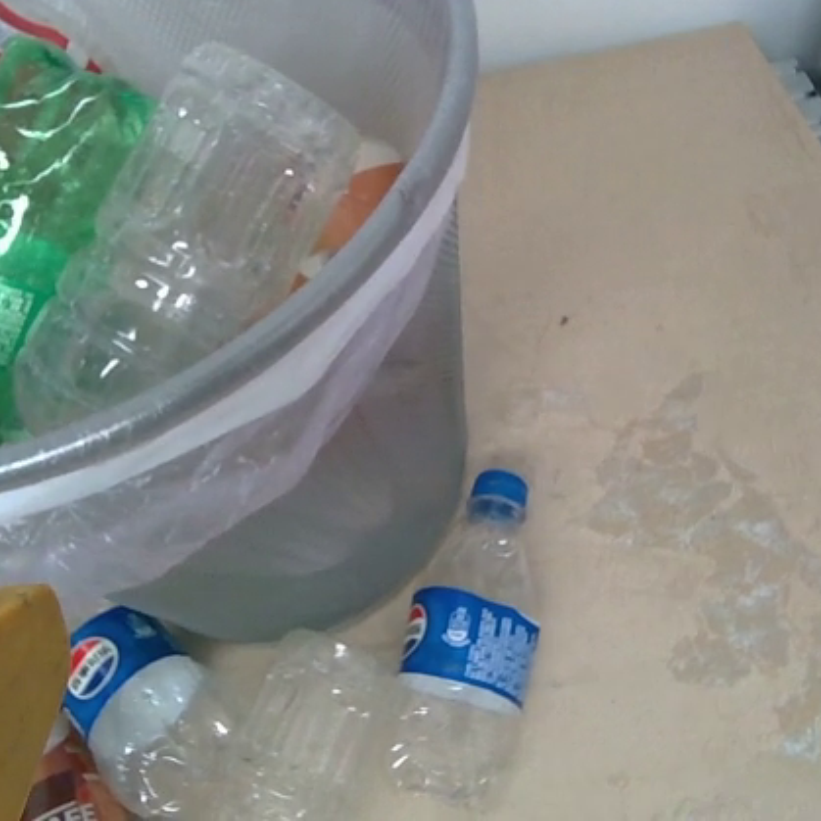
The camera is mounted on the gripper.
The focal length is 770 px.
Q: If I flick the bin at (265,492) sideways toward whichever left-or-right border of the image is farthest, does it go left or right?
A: Right.
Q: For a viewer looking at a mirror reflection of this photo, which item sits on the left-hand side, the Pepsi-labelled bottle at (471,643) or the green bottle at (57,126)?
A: The Pepsi-labelled bottle.
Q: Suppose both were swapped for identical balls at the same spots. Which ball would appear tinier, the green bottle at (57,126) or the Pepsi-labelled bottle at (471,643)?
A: The Pepsi-labelled bottle.
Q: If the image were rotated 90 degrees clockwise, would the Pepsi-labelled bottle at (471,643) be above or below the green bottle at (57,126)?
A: Below.
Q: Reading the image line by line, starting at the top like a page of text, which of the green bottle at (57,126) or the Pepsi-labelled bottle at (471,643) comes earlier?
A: The green bottle.
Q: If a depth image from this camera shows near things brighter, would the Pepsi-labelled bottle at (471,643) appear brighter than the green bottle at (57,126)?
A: No.
